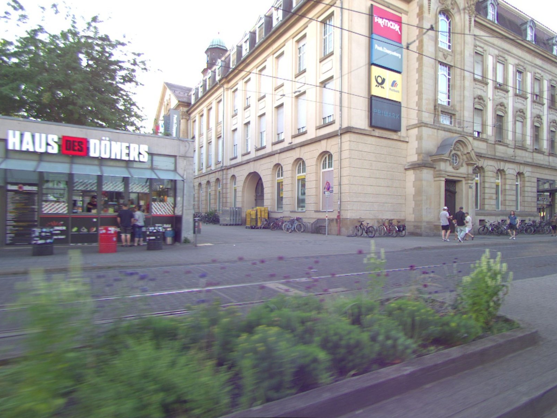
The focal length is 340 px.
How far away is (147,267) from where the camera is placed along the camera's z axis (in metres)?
8.48

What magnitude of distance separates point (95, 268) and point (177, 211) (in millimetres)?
7524

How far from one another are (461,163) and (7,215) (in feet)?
90.4

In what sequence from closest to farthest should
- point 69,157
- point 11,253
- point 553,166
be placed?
point 11,253
point 69,157
point 553,166

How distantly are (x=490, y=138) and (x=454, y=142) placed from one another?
7.31 metres

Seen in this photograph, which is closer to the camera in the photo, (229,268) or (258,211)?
(229,268)

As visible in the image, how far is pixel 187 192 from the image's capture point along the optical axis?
16.1 m

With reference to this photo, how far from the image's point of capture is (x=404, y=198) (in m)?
25.2

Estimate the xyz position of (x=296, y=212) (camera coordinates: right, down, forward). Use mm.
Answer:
(1468, 249, 27636)

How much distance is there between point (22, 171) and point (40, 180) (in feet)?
2.20

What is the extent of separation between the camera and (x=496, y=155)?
98.7 ft

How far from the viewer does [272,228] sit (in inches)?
986

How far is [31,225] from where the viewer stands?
10876 millimetres

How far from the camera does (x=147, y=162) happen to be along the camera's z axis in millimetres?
15262

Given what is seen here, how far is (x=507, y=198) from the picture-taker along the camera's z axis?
31222 millimetres

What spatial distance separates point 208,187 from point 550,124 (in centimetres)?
4024

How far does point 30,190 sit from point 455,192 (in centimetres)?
2666

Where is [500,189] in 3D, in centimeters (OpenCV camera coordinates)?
(2017, -173, 3109)

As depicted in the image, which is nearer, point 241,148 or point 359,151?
point 359,151

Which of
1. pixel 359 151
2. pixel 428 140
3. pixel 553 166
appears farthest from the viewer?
pixel 553 166

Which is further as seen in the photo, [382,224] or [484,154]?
[484,154]

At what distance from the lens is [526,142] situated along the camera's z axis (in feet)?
109

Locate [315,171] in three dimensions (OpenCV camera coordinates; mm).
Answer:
(2783, -2696, 25763)
